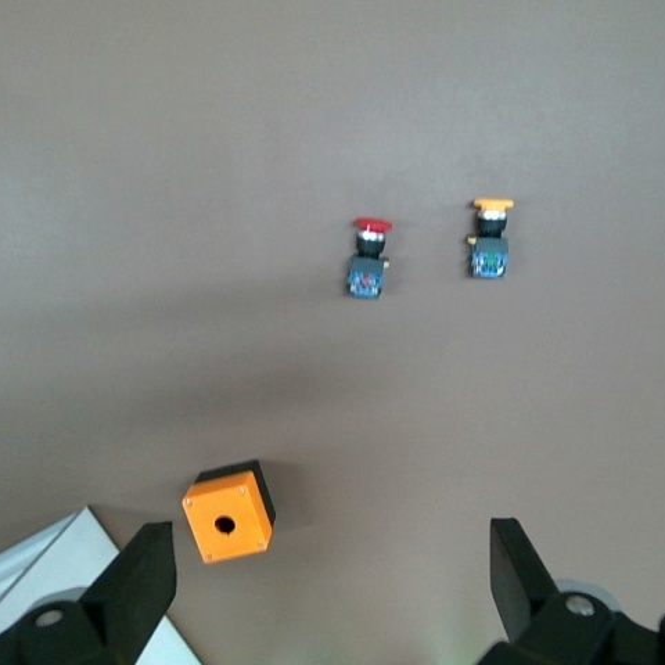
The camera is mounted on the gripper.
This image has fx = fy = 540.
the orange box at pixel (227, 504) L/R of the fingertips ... left
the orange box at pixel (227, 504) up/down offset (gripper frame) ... 16.2 cm down
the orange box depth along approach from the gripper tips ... 37.6 cm
